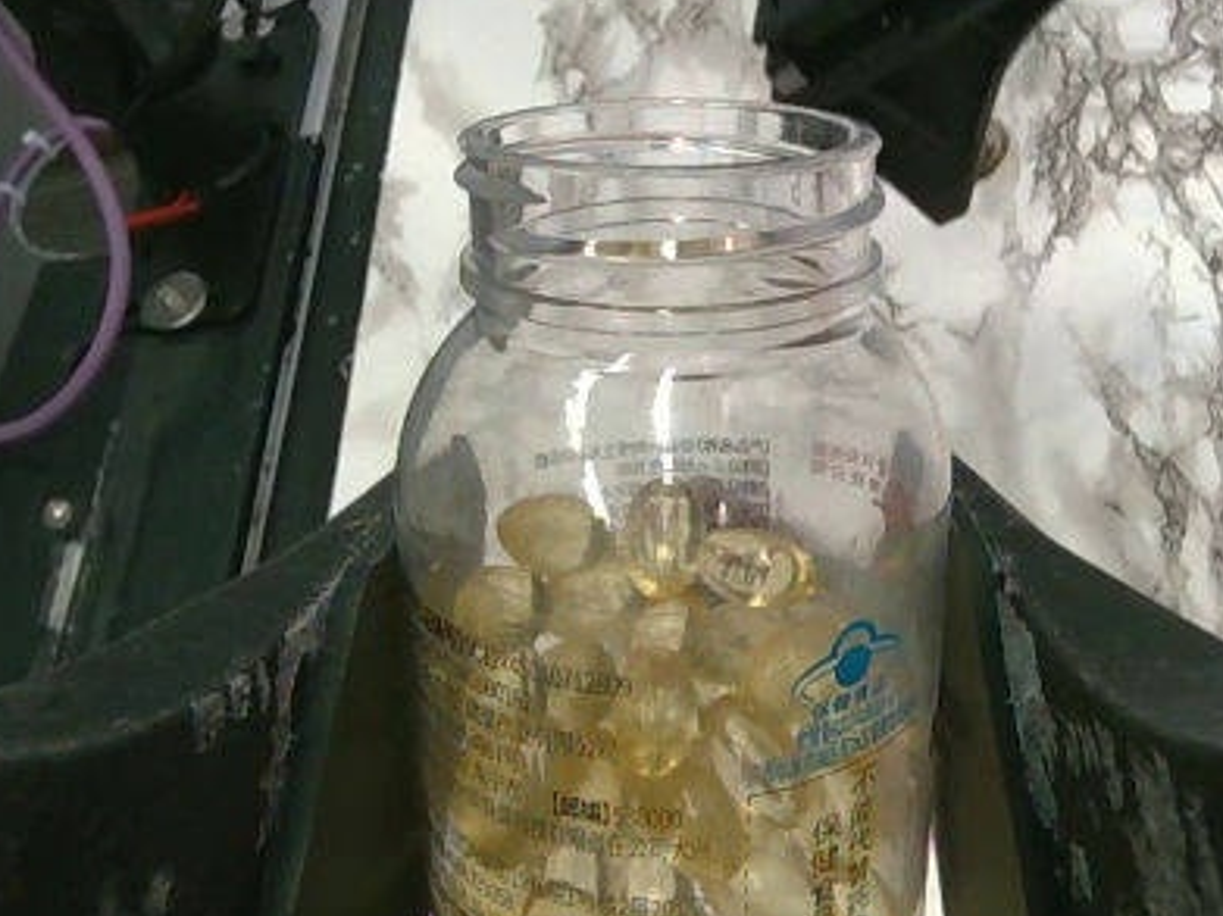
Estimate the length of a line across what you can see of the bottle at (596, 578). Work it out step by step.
Real span ≈ 4.6 cm
Opposite edges: (408, 578), (943, 578)
Span in pixels = 943 - 408 = 535 px
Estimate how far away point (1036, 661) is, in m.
0.084
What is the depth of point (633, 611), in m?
0.094
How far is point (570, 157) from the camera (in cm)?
9.8
